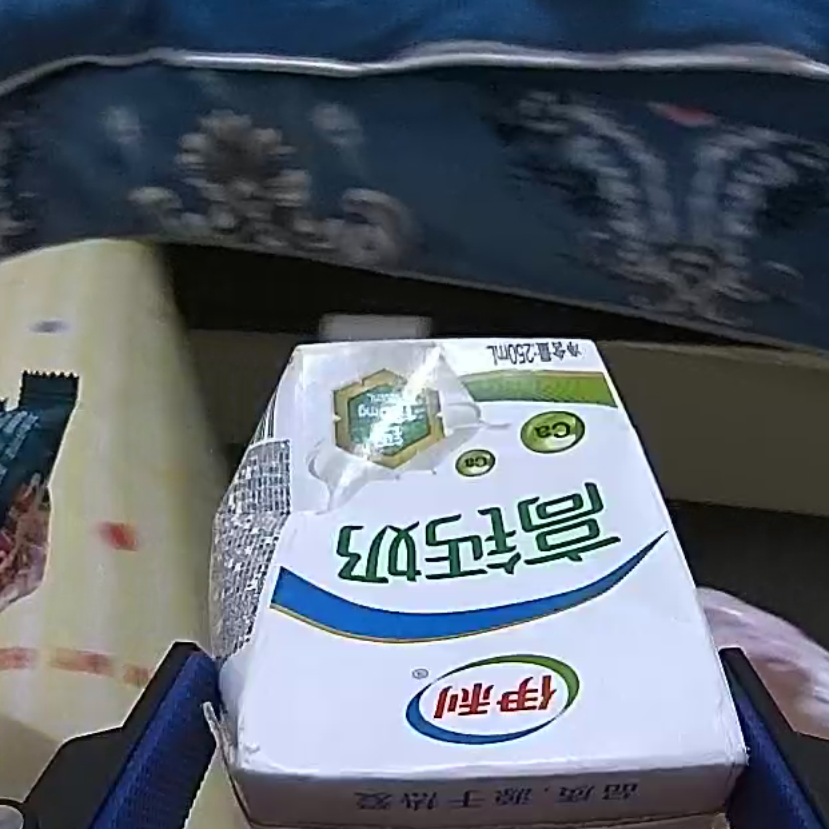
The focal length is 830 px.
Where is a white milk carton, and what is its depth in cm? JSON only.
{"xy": [473, 688], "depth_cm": 10.2}
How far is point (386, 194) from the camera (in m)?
0.523
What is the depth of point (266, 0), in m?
0.447
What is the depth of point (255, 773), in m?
0.091
